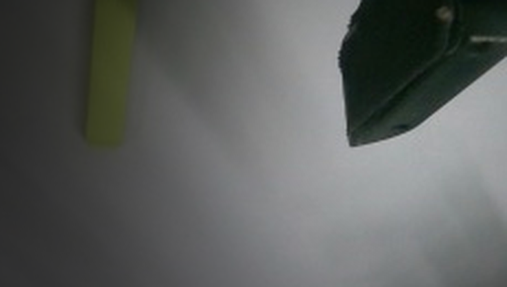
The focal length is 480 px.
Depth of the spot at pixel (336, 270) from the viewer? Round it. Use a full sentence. Looking through the camera, the spot at pixel (336, 270) is about 23 centimetres away.
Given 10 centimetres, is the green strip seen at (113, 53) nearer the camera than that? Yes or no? no
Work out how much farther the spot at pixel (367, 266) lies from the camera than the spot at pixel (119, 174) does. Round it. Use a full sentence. The extra depth of the spot at pixel (367, 266) over the spot at pixel (119, 174) is 5 centimetres.
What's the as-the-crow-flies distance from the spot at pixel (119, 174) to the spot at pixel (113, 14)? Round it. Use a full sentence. From the spot at pixel (119, 174) to the spot at pixel (113, 14) it is 6 centimetres.
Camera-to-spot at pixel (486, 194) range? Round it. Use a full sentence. The image puts the spot at pixel (486, 194) at a depth of 23 centimetres.
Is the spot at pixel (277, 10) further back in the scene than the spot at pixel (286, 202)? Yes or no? no
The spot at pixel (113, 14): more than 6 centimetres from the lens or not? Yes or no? yes
